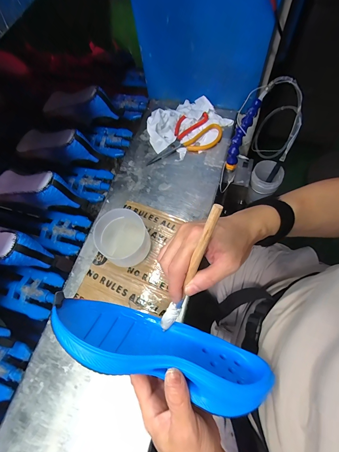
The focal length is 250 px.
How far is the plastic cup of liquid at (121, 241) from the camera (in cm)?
45.1
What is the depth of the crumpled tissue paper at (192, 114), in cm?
60.2
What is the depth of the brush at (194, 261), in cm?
27.8
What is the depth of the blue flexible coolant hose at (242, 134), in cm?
51.6
